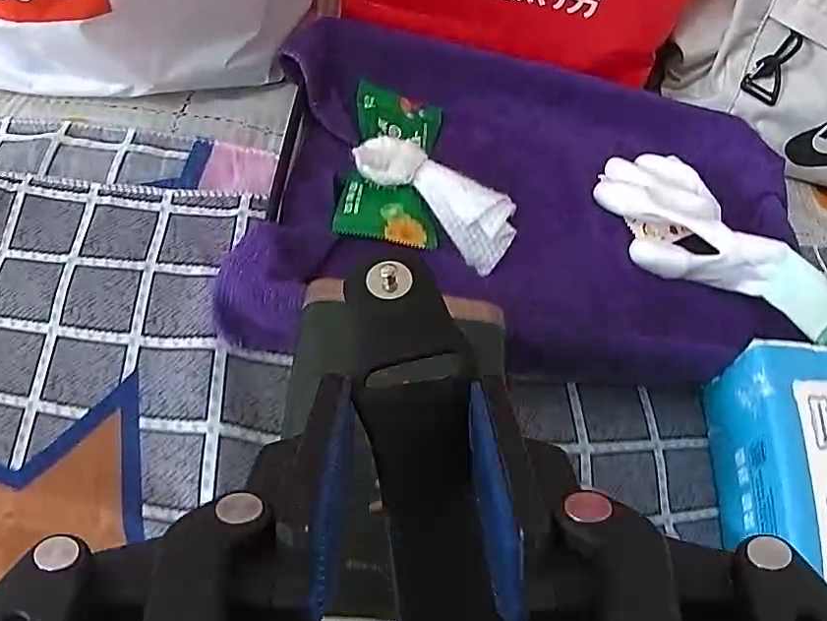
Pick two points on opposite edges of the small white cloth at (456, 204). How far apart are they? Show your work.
Physical size ~ 9.0 cm
Edge pixels: (377, 137), (508, 248)
Size in pixels = sqrt((508 - 377)**2 + (248 - 137)**2) = 172 px
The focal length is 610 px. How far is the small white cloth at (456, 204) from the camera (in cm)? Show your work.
Distance from the camera = focal length * physical size / size in pixels = 610 * 9.0 / 172 = 31.9 cm
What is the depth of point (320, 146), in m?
0.338
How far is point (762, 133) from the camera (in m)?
0.418
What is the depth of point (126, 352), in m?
0.252
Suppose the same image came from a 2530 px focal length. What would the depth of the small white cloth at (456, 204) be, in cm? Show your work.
Distance from the camera = focal length * physical size / size in pixels = 2530 * 9.0 / 172 = 132.4 cm
